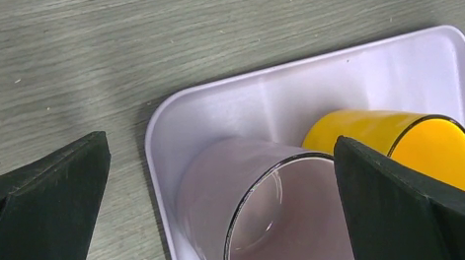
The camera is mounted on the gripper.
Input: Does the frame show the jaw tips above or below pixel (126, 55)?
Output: below
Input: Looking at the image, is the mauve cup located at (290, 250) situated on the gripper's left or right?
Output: right
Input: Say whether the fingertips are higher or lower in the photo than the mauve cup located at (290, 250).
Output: higher
